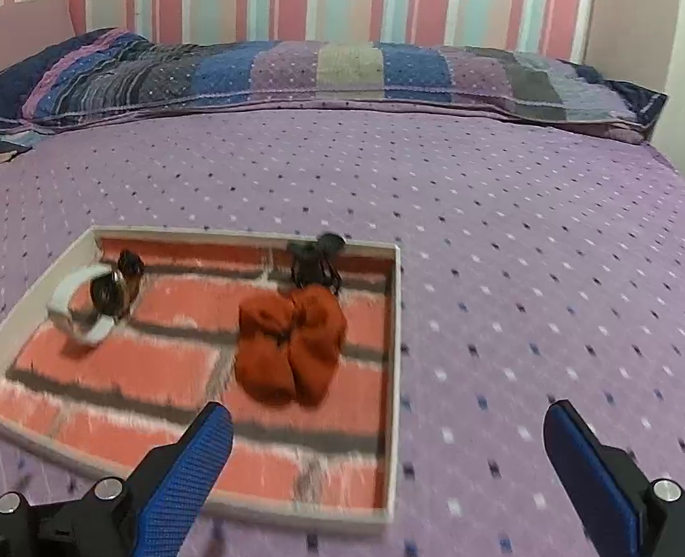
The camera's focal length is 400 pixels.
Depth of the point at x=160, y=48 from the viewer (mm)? 1253 millimetres
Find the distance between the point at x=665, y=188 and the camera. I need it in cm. 63.8 centimetres
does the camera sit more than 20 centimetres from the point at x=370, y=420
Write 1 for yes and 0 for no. 1
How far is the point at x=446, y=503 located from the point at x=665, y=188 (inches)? 32.5 inches
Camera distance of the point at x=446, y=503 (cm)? 19.7 centimetres
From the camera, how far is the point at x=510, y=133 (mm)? 801 millimetres
